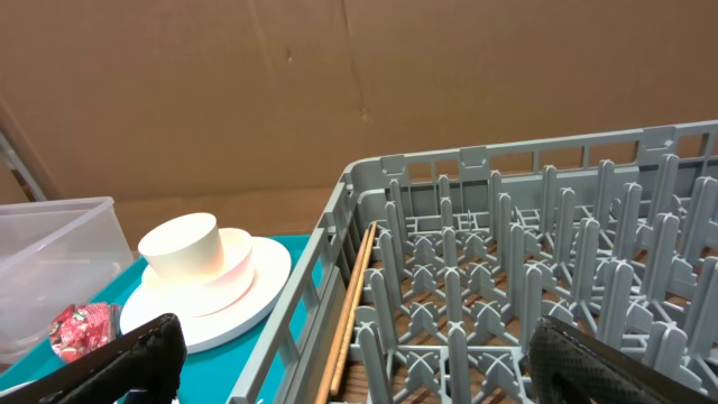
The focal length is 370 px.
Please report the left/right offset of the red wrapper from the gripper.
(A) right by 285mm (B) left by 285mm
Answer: B
